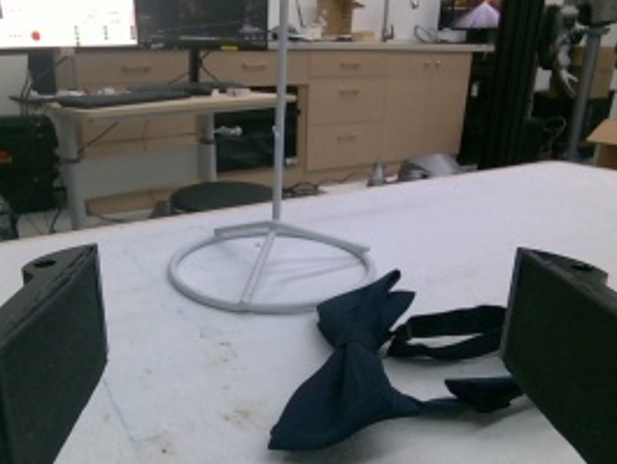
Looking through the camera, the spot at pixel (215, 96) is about 1.75 metres away.
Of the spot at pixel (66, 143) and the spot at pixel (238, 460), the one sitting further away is the spot at pixel (66, 143).
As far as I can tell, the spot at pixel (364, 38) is 3.28 metres from the camera.
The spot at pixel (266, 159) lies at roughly 3.03 metres from the camera.
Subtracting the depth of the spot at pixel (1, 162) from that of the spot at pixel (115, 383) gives -2.18 metres.
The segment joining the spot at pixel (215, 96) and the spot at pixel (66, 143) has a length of 0.54 metres.
